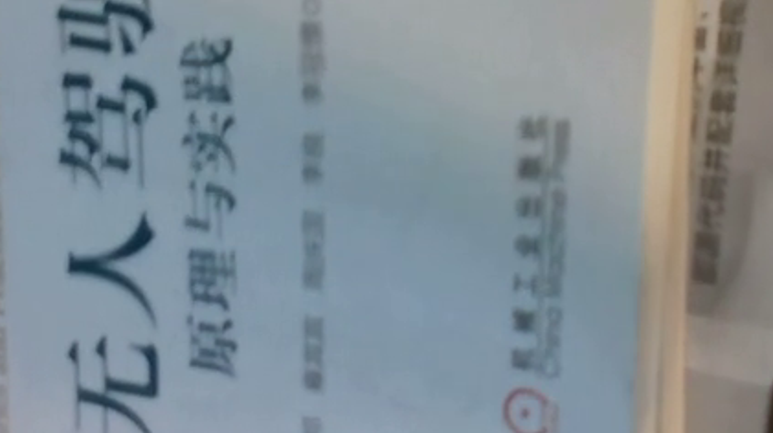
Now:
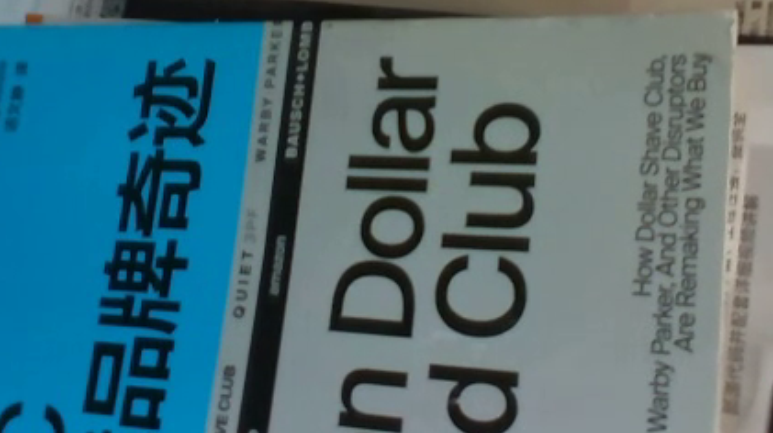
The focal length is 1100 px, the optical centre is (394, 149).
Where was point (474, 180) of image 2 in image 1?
out of view
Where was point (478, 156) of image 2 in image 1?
out of view
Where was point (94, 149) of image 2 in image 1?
out of view
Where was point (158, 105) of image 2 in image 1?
out of view
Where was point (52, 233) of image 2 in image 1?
out of view
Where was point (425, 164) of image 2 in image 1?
out of view
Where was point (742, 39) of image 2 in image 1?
out of view
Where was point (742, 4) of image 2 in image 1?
out of view
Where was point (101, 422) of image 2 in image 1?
out of view
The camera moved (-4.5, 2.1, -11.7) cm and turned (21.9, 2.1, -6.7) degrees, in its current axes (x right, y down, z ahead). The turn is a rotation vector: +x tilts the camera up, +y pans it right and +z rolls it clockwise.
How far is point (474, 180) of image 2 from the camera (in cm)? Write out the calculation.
Same point in image 1: out of view, so can't triangulate
Estimated depth ~ 27.3 cm
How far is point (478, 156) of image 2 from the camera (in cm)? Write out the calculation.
Same point in image 1: out of view, so can't triangulate
Estimated depth ~ 27.4 cm
